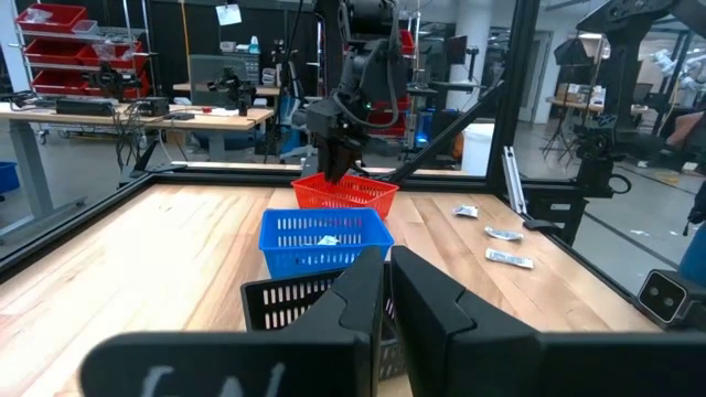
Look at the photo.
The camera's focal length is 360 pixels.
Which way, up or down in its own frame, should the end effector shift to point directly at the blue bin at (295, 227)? down
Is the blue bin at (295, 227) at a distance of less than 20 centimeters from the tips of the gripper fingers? nope
